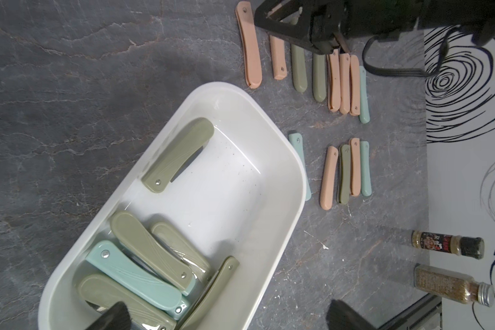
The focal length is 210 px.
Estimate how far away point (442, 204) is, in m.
0.560
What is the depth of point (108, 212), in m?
0.148
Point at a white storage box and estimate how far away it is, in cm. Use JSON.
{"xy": [287, 163], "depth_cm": 24.6}
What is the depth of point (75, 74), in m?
0.192
